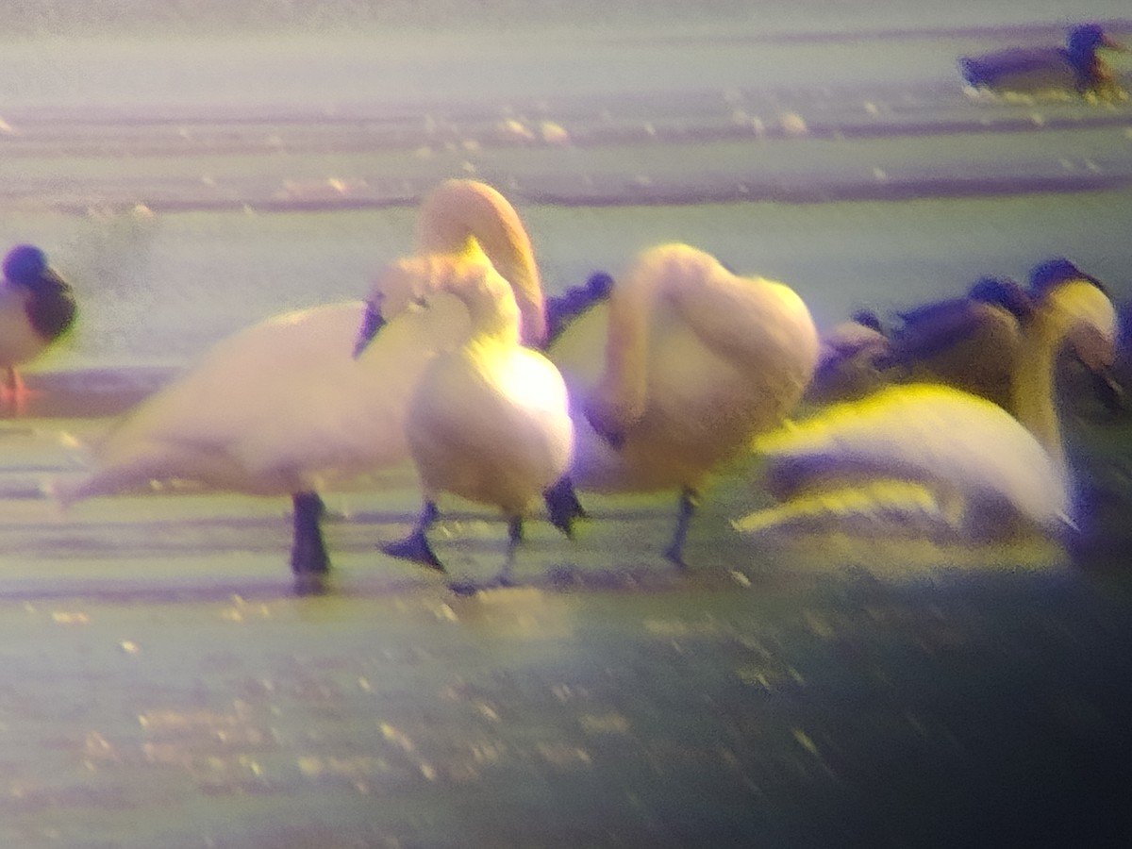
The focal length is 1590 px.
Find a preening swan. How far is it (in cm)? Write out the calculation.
Position in the image: (315, 384)
Opposite edges: (63, 499), (528, 241)
Size in the image = √((528 - 63)² + (499 - 241)²) = 532 px
True size ≈ 100.0 cm
Distance from the camera = focal length × true size / size in the image = 1590 × 100.0 / 532 = 298.9 cm
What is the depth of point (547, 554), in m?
3.040
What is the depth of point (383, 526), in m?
3.022
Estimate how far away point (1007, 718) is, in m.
3.106
